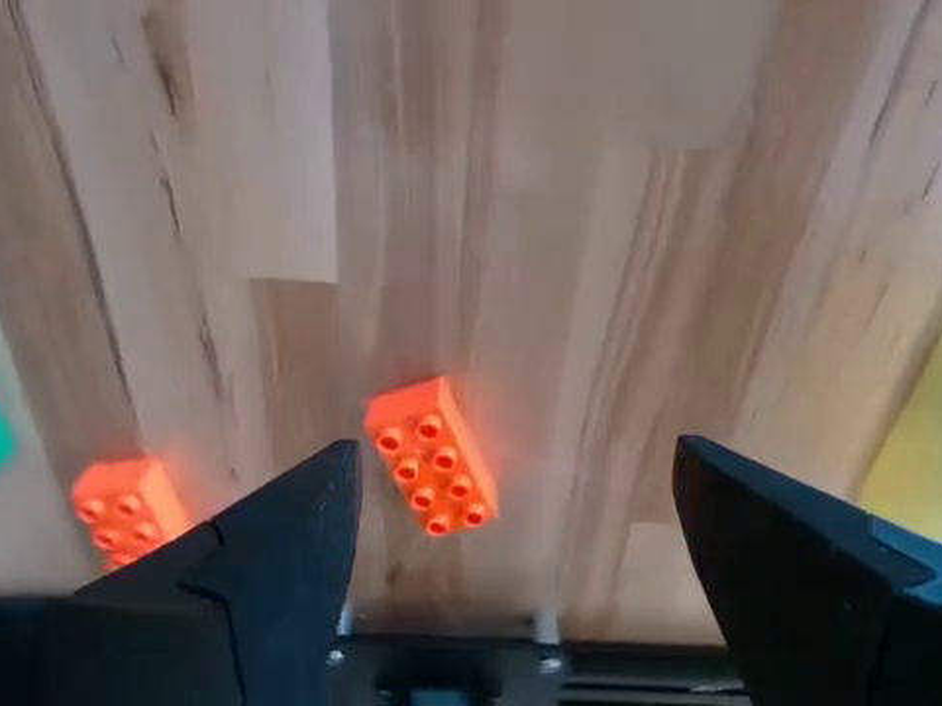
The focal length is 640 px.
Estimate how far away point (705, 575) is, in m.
0.094
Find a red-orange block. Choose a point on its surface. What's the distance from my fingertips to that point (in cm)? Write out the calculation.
Where the fingertips would meet: at (525, 462), depth ~ 10.9 cm
Red-orange block: at (415, 422), depth ~ 23.9 cm
Ahead = object depth - fingertip depth = 23.9 - 10.9 = 13.0 cm
Right of the fingertips ~ -2.9 cm
Down from the fingertips ~ 0.7 cm
Total distance = sqrt(ahead**2 + right**2 + down**2) = sqrt(13.0**2 + (-2.9)**2 + 0.7**2) = 13.3 cm
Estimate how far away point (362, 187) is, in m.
0.219
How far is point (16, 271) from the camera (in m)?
0.234
